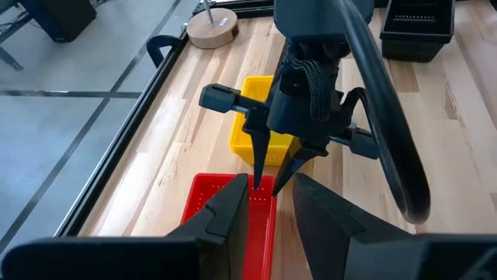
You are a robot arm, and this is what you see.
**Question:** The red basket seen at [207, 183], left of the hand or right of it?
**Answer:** left

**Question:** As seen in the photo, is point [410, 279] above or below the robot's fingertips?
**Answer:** below

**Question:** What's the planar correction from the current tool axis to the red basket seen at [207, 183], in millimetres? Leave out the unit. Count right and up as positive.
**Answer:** [-71, -120]

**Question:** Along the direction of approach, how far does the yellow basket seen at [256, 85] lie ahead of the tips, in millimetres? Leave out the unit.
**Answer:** 380

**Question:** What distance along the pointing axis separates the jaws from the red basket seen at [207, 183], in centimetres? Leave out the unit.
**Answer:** 21.7

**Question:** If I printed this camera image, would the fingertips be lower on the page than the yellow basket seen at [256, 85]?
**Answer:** yes

